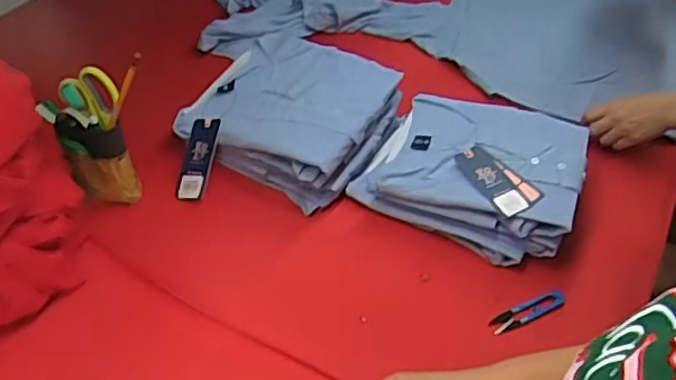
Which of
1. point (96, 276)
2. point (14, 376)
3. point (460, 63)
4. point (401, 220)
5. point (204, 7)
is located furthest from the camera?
point (204, 7)

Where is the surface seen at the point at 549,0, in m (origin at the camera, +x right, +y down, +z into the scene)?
(0.436, -0.390, 1.377)

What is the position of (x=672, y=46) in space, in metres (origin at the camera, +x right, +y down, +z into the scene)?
(0.651, -0.279, 1.301)

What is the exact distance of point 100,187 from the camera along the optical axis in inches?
35.06

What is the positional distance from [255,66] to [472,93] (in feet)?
1.257

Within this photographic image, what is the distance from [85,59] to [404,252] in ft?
3.130

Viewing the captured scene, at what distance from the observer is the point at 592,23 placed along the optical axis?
4.383 ft

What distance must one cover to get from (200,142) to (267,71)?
15.4cm

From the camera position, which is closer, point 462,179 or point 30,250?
point 30,250

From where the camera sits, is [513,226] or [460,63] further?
[460,63]

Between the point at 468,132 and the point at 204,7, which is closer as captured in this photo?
the point at 468,132

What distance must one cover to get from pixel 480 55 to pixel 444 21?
0.386 feet

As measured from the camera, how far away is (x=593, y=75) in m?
1.224

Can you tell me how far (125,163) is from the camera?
2.895ft

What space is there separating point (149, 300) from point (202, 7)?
2.521 ft

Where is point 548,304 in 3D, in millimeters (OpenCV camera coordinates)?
(263, 142, 833)

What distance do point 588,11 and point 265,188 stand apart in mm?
832

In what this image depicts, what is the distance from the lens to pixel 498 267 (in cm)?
86.6

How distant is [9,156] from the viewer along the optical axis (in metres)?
0.676

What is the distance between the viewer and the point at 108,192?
2.943ft

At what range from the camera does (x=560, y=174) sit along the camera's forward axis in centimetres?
88.7

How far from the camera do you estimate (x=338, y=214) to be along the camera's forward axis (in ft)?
3.017

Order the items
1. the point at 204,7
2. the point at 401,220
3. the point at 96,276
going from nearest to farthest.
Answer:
1. the point at 96,276
2. the point at 401,220
3. the point at 204,7
